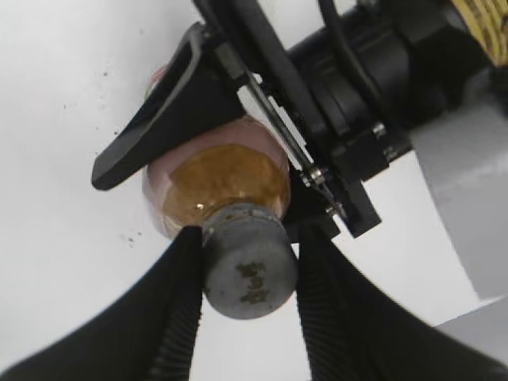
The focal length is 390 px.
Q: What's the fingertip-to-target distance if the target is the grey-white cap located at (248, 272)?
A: 0.6 in
